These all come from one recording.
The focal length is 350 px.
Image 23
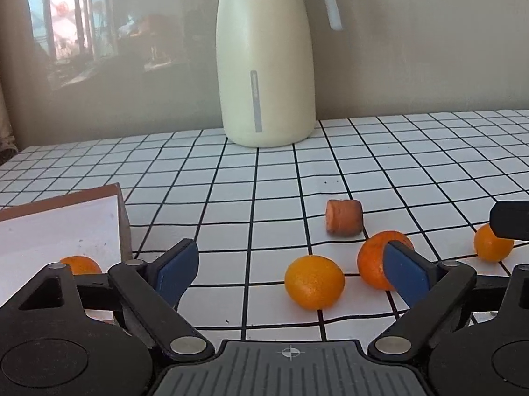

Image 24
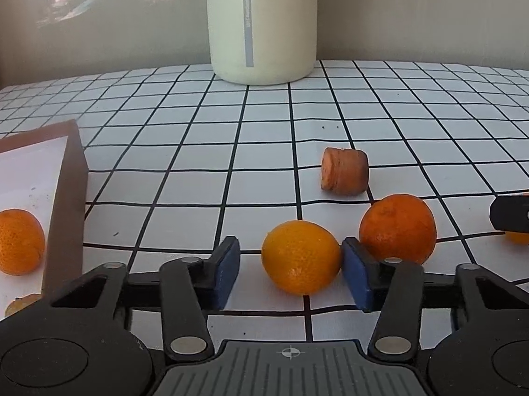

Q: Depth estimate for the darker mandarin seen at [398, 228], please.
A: It's roughly 15.0 centimetres from the lens.
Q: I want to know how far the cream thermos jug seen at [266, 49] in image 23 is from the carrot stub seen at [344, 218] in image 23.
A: Looks like 24.5 centimetres.
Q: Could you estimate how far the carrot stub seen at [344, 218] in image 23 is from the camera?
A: Estimated at 26.0 centimetres.
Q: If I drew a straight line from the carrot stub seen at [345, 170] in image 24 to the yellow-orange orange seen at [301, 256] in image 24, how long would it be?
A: Close to 8.2 centimetres.
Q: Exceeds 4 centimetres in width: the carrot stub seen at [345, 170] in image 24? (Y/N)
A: N
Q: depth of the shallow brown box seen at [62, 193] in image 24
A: The camera is 15.7 centimetres from the shallow brown box seen at [62, 193] in image 24.
